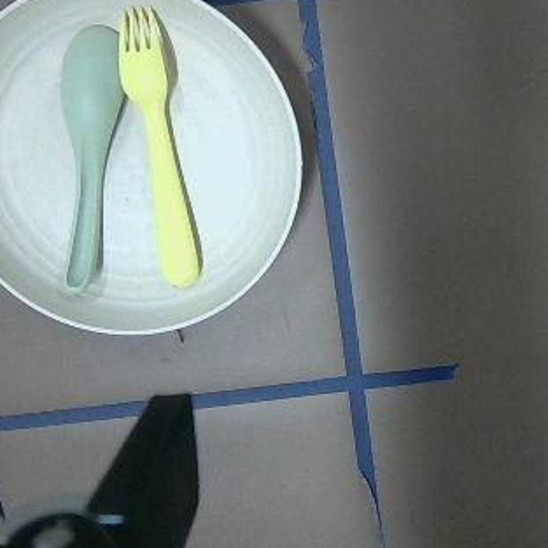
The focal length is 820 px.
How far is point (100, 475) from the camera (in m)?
0.518
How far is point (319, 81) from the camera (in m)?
0.466
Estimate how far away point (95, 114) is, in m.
0.458
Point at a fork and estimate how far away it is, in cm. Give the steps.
Pixel: (142, 35)
Opposite edges: (133, 7), (179, 286)
Span in the image = sqrt((179 - 133)^2 + (286 - 7)^2) = 283 px
Real span: about 15.9 cm
Depth = focal length * real span / span in the image = 820 * 15.9 / 283 = 46.1 cm
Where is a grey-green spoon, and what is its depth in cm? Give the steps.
Pixel: (91, 91)
Opposite edges: (92, 27), (92, 274)
Span in the image = 274 - 27 = 247 px
Real span: about 14.2 cm
Depth = focal length * real span / span in the image = 820 * 14.2 / 247 = 47.1 cm
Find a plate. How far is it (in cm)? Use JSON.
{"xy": [6, 158], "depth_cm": 47.0}
